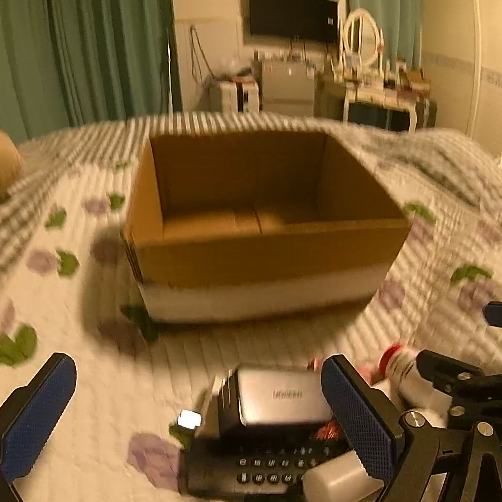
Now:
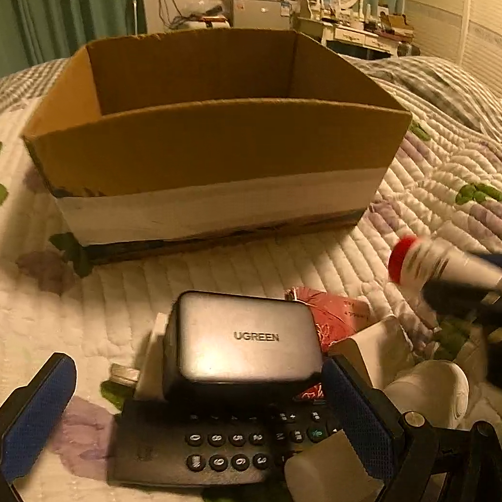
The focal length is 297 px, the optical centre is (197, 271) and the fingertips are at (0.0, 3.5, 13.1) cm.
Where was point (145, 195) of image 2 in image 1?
[211, 291]
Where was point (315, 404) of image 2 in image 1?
[327, 443]
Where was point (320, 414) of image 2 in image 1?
[331, 449]
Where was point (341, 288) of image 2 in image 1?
[352, 357]
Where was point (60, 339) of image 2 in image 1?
[136, 391]
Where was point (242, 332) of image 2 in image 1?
[279, 392]
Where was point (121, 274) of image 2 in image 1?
[181, 342]
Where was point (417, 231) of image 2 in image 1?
[417, 307]
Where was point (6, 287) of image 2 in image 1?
[93, 348]
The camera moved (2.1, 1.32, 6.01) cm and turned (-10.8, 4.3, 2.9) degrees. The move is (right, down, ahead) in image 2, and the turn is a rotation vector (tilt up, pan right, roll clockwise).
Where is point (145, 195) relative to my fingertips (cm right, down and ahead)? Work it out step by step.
In image 1: (211, 291)
Lens distortion: small
Without the rotation = (211, 291) rotated by (10.8, -4.3, -2.9) degrees = (188, 235)
Shift in x = 188 - 145 = 43 px
Pixels from centre = 188 - 197 = -9 px
Depth = (focal length * move right - pixels from centre * move ahead) / shift = (297 * 2.1 - (-9) * 6.01) / 43 = (623.7 - (-54.09)) / 43 = 677.79 / 43 = 15.8 cm
Right of the camera: about -2.9 cm
Down from the camera: about -4.2 cm
From the fingertips = (right, down, depth) - fingertips = (-2.9, -4.2, 15.8) - (0.0, 3.5, 13.1) = (-2.9, -7.7, 2.7) cm
Between the fingers? no
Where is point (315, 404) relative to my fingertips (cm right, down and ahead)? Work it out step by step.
In image 1: (327, 443)
Lens distortion: too large to triangulate
Depth: about 13.1 cm
Right of the camera: about 5.9 cm
Down from the camera: about 6.7 cm
From the fingertips = (right, down, depth) - fingertips = (5.9, 6.7, 13.1) - (0.0, 3.5, 13.1) = (5.9, 3.2, 0.0) cm
Between the fingers? no
